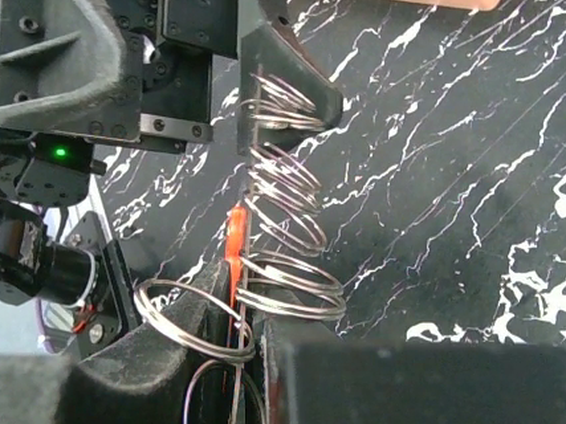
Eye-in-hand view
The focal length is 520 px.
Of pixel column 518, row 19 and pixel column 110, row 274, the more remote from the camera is pixel column 110, row 274.
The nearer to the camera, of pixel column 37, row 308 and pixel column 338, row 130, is pixel column 338, row 130.
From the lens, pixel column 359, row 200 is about 378 mm away.
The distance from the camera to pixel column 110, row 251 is 570 mm.
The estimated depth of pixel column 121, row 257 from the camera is 556 mm.
